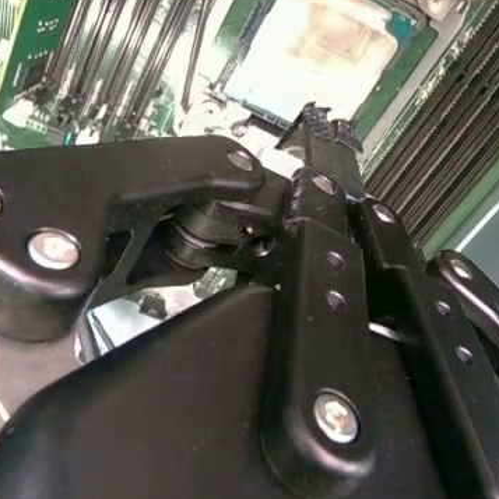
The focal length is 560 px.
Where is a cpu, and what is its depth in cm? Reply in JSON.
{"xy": [317, 46], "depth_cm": 18.1}
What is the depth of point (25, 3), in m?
0.15
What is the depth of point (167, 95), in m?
0.20
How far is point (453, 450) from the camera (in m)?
0.07
